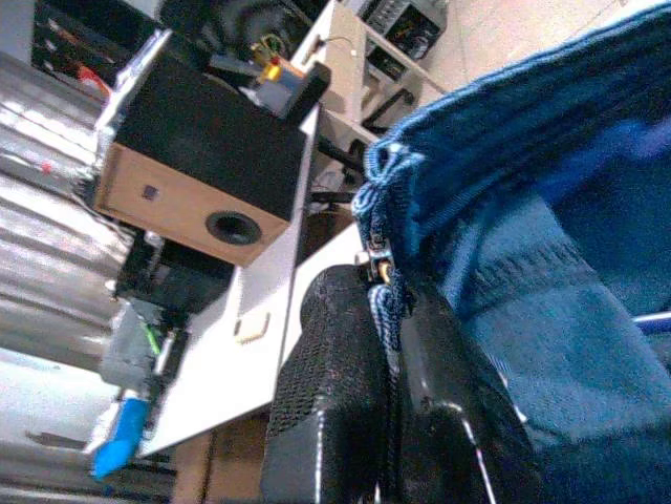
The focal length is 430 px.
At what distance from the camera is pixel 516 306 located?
10.8 centimetres

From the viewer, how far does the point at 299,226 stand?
2.634ft

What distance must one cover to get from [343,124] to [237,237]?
0.38 meters

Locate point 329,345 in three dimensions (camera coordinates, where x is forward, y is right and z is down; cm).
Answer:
(6.4, -0.1, 1.4)

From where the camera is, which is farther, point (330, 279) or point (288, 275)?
point (288, 275)

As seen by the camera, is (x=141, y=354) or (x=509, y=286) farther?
(x=141, y=354)

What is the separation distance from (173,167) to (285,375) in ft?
2.49

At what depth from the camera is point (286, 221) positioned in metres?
0.82

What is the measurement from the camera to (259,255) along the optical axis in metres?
0.91

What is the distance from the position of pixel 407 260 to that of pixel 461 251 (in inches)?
1.17

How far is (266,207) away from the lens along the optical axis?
2.670ft

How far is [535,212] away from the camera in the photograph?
0.12 m

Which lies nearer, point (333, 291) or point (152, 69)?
point (333, 291)

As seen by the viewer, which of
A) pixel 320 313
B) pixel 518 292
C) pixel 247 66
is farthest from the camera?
pixel 247 66

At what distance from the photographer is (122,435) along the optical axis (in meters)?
1.11

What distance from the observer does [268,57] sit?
3.473 feet

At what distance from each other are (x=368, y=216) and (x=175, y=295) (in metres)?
1.05

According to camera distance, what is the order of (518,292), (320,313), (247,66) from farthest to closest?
1. (247,66)
2. (518,292)
3. (320,313)

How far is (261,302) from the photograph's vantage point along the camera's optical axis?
2.660 ft

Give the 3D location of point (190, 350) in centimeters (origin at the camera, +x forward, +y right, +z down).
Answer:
(107.0, -37.0, 24.8)

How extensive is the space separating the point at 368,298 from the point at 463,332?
0.02 meters

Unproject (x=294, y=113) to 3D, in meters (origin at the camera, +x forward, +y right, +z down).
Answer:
(1.005, -0.101, -0.328)

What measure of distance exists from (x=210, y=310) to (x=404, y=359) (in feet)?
3.46
